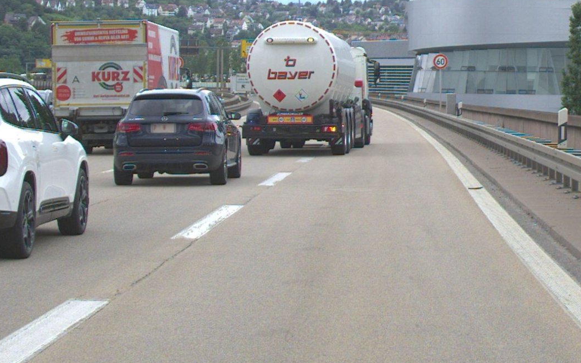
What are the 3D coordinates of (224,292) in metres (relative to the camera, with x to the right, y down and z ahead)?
(-0.51, 0.85, 14.68)

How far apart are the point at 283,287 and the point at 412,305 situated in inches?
61.4

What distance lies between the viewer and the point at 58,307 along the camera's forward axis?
44.6 feet

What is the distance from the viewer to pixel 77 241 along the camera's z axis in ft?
62.9

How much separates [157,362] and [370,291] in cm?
417

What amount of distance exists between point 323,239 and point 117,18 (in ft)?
99.4

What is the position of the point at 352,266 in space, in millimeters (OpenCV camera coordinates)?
(555, 749, 16932)

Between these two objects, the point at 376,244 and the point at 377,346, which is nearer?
the point at 377,346

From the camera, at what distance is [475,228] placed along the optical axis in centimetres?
2155

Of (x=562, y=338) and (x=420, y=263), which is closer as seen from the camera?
(x=562, y=338)

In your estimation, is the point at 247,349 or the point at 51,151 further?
the point at 51,151

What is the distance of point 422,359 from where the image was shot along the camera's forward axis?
11.0 m

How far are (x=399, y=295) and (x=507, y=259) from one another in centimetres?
337

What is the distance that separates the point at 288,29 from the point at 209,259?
29679mm

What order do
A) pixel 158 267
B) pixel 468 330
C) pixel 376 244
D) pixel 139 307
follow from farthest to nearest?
1. pixel 376 244
2. pixel 158 267
3. pixel 139 307
4. pixel 468 330

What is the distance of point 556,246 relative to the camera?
1925cm

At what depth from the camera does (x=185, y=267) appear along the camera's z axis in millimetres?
16709

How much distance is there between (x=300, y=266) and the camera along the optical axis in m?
16.9

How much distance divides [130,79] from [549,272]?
33.6 m

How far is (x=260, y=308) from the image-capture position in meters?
13.7

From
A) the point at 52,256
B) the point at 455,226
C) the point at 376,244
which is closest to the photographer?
the point at 52,256

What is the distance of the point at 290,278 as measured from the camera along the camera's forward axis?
15.8 m

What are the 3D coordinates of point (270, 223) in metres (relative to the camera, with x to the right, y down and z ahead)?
(-0.23, 0.48, 22.29)
